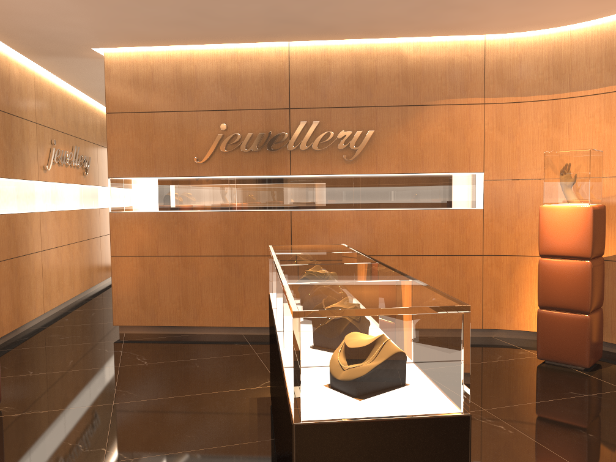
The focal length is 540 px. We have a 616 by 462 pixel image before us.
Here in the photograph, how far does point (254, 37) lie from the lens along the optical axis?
19.1ft

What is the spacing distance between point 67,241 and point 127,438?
17.2ft

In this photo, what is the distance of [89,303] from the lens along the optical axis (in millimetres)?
8422

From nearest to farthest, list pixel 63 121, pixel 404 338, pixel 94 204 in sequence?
pixel 404 338, pixel 63 121, pixel 94 204

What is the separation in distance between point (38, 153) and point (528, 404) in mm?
6427

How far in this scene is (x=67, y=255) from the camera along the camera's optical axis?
813 cm

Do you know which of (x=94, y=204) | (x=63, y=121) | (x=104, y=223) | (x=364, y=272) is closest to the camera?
(x=364, y=272)

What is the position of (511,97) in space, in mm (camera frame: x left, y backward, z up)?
(-2201, -5883, 1445)

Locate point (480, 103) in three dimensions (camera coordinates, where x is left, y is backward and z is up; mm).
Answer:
(-1886, -5935, 1398)

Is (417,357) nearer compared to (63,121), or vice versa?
(417,357)

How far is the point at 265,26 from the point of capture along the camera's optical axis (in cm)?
542

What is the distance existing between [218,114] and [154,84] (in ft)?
2.68

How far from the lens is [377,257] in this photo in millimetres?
6134

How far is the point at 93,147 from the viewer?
9.55 meters

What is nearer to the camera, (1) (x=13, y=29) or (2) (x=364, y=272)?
(2) (x=364, y=272)

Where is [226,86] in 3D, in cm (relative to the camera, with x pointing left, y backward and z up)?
(93, -616, 164)

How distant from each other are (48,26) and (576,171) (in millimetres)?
5222

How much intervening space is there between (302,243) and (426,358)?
4411 millimetres

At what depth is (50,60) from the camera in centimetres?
668

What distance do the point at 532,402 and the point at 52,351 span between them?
185 inches

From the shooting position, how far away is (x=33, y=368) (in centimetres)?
518

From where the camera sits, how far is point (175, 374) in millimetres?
4932
